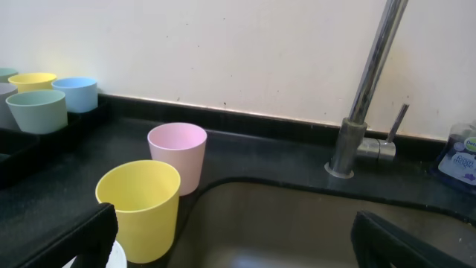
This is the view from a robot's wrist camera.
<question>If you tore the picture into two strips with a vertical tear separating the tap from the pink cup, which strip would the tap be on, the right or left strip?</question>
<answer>right</answer>
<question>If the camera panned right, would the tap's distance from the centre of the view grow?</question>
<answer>no</answer>
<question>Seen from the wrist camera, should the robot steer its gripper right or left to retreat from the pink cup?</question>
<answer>right</answer>
